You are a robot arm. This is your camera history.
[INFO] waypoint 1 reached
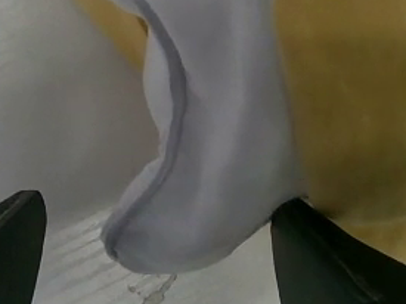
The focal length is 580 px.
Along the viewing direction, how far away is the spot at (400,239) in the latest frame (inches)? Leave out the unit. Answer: 4.1
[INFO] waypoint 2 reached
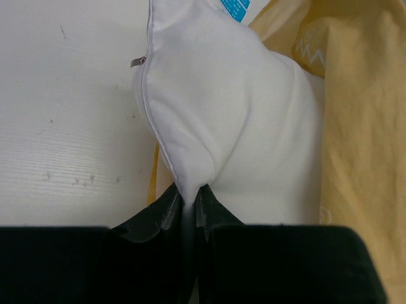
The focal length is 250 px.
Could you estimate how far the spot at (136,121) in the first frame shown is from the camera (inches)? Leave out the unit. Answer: 7.9
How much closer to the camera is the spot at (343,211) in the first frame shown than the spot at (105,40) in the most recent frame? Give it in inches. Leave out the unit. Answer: 9.0
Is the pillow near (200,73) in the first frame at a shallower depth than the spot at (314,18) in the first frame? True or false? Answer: false
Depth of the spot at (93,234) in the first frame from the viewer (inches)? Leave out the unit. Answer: 8.0
